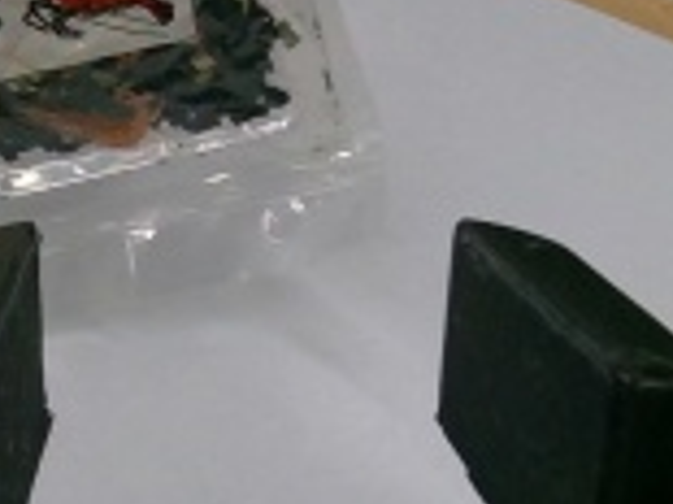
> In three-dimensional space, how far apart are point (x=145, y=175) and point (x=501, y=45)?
Approximately 194 mm.
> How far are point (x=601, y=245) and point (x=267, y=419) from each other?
I get 138 mm.
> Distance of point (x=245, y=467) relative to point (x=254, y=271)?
About 80 mm.
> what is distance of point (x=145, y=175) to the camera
327 mm from the camera.
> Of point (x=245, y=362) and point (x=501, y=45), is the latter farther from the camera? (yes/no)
yes
